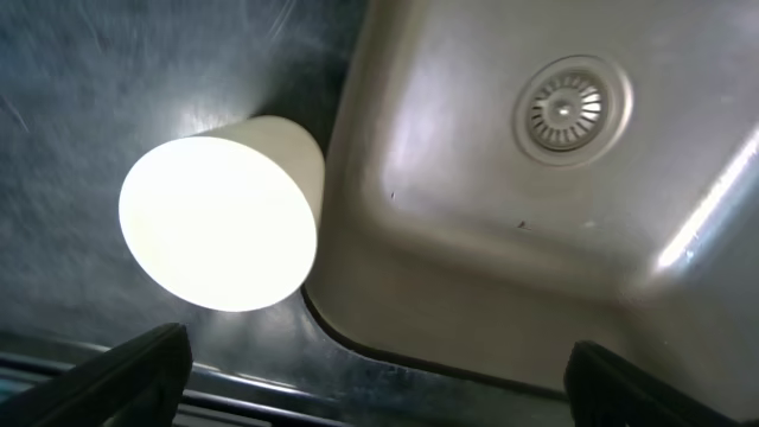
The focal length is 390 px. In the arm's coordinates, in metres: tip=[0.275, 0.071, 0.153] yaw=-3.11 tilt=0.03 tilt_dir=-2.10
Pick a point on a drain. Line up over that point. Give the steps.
Drain: pixel (568, 109)
Spot straight below the gripper: (378, 160)
Gap right in the picture ≈ 0.108 m
Gap up in the picture ≈ 0.032 m
Picture right, in the arm's axes = (cos(yaw), sin(yaw)) = (cos(-3.11), sin(-3.11)) = (-1.000, -0.032)
Picture up, in the arm's axes = (-sin(yaw), cos(yaw)) = (0.032, -1.000)
Move = gap right · picture right + gap up · picture up = 0.108 · (-1.000, -0.032) + 0.032 · (0.032, -1.000) = (-0.107, -0.035) m
New position = tip + move = (0.275, 0.071) + (-0.107, -0.035) = (0.168, 0.036) m
Distance to move = √((-0.107)² + (-0.035)²) = 0.113 m
Lined up before moving (within 0.02 m)? 0.113 ≥ 0.02, so no
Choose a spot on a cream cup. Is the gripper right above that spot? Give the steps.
Cream cup: pixel (227, 220)
Spot straight below the gripper: (378, 160)
Gap right in the picture ≈ -0.055 m
Gap up in the picture ≈ 0.010 m, after correcting for the viewing angle (in raw pixels, the point is below the landing spot)
Picture right, in the arm's axes = (cos(yaw), sin(yaw)) = (cos(-3.11), sin(-3.11)) = (-1.000, -0.032)
Picture up, in the arm's axes = (-sin(yaw), cos(yaw)) = (0.032, -1.000)
Move = gap right · picture right + gap up · picture up = -0.055 · (-1.000, -0.032) + 0.010 · (0.032, -1.000) = (0.055, -0.008) m
New position = tip + move = (0.275, 0.071) + (0.055, -0.008) = (0.330, 0.063) m
Distance to move = √(0.055² + (-0.008)²) = 0.056 m
Lined up (within 0.02 m)? 0.056 ≥ 0.02, so no
